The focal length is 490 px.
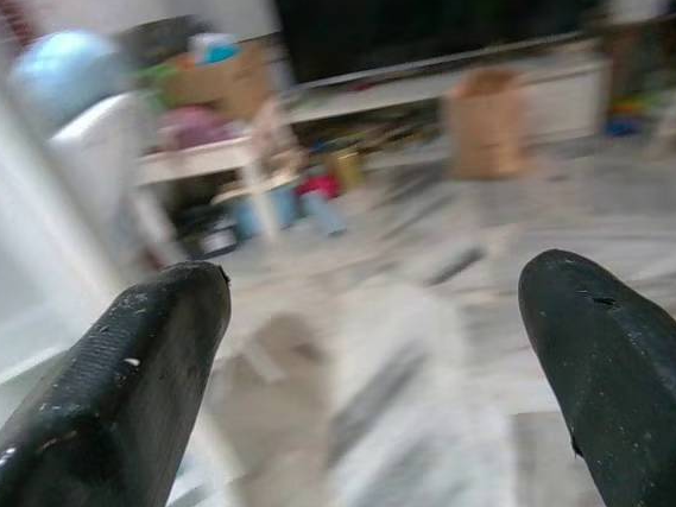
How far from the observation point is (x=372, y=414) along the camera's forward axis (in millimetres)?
1059

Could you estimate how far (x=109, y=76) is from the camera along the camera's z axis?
0.77 m

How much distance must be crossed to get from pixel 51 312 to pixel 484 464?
79.8 cm

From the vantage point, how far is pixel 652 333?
6.5cm

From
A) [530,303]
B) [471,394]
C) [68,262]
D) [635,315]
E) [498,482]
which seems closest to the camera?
[635,315]

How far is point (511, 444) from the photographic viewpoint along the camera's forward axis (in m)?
0.94

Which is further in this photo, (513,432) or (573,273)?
(513,432)

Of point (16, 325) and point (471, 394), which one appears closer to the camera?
point (16, 325)

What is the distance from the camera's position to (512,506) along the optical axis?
851mm

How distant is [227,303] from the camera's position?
0.10 meters

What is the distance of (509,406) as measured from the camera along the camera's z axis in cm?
100.4

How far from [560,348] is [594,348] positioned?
12mm

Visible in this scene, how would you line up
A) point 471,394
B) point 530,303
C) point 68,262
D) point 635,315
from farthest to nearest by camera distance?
point 471,394 → point 68,262 → point 530,303 → point 635,315

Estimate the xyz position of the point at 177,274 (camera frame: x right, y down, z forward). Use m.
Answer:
(-0.028, 0.004, 0.085)

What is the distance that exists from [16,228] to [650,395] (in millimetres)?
410

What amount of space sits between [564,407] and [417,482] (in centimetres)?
93.5

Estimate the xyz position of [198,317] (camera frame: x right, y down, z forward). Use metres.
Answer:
(-0.024, 0.011, 0.084)

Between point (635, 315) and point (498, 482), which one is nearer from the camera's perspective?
point (635, 315)

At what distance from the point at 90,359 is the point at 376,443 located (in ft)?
3.34

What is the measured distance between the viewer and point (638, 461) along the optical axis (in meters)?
0.07

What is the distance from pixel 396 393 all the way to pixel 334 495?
263mm

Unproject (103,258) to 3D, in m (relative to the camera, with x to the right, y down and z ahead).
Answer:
(-0.211, 0.004, 0.440)

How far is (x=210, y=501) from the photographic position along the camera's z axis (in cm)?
59.5
